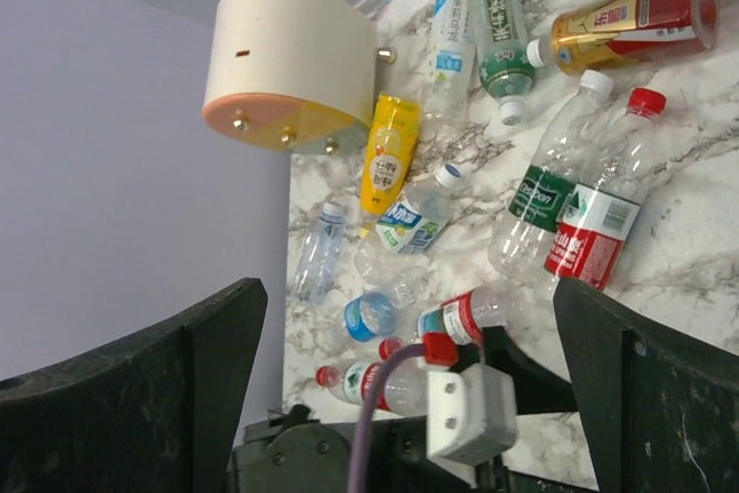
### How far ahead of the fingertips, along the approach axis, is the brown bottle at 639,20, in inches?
The brown bottle at 639,20: 13.3 in.

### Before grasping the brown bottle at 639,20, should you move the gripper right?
Yes

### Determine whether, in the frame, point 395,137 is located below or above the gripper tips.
Point 395,137 appears above the gripper tips in the frame.

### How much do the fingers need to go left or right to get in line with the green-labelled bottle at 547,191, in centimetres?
From here, 12.9 cm right.

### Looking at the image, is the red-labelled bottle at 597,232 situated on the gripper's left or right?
Right, I think.

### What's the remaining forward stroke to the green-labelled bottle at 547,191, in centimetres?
The green-labelled bottle at 547,191 is 26.1 cm ahead.

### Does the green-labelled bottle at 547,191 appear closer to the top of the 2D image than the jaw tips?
Yes.

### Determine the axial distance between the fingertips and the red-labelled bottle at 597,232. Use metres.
The red-labelled bottle at 597,232: 0.201 m.

